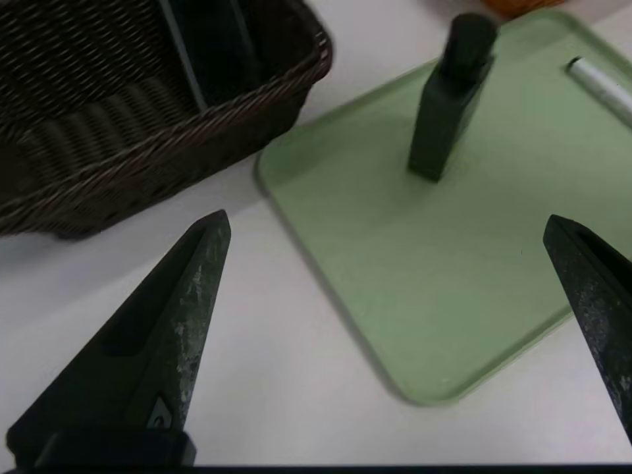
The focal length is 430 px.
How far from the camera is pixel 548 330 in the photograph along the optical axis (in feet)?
1.003

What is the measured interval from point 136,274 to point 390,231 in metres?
0.214

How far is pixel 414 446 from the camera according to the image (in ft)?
0.947

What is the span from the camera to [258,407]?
0.310 meters

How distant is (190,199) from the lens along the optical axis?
0.390 meters

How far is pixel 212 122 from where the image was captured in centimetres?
30.3

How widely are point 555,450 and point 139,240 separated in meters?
0.362

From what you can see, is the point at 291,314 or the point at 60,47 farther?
the point at 60,47

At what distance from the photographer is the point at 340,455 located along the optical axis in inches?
11.47

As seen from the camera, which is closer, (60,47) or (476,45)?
(476,45)

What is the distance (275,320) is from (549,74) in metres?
0.367

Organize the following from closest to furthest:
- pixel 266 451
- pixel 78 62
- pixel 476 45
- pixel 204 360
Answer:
pixel 476 45
pixel 266 451
pixel 204 360
pixel 78 62

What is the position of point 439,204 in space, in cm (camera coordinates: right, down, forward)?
(10.9, -2.9, 36.5)

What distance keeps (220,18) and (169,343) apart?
360 millimetres

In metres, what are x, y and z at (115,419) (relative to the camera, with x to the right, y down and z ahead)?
(-0.030, 0.028, 0.066)

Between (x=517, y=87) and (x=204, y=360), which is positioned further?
(x=517, y=87)

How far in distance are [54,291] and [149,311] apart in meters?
0.331

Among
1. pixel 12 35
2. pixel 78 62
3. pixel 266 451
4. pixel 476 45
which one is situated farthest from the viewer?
pixel 78 62

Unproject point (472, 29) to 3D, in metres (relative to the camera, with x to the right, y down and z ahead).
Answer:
(0.100, -0.132, 0.262)

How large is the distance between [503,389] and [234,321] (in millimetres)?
210

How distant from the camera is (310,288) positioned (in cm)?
34.5

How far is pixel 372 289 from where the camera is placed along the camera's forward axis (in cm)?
33.7

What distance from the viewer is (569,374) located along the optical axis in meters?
0.297
